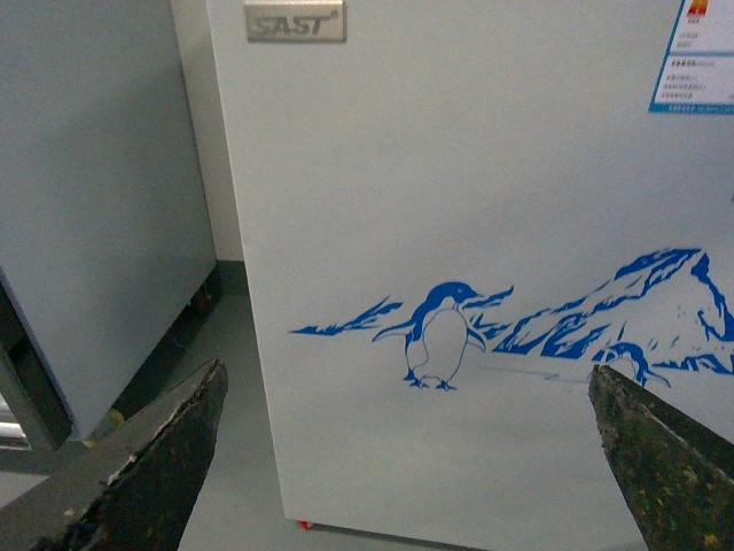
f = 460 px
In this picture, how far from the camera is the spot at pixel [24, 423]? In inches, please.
It's about 24.7 inches away.
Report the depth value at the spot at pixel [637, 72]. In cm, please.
That's 30.0 centimeters.
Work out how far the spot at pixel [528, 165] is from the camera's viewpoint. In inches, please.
Maybe 13.5 inches.
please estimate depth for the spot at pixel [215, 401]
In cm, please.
Depth: 9.4 centimeters.
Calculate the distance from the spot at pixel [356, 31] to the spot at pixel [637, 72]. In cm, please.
19.0 centimeters or so.
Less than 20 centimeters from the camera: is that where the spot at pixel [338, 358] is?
no
